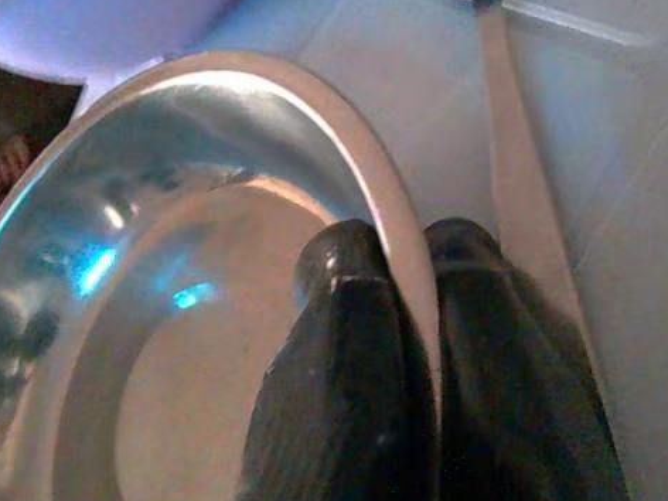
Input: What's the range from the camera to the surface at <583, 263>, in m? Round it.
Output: Its depth is about 0.09 metres.
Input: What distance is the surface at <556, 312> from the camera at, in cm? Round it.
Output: Looks like 9 centimetres.
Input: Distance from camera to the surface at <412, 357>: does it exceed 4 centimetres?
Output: Yes.
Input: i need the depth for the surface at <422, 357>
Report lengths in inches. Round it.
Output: It's about 3 inches away.
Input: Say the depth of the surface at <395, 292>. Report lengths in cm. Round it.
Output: Somewhere near 7 centimetres.
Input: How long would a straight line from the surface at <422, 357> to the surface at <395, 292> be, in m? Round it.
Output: Looks like 0.01 metres.
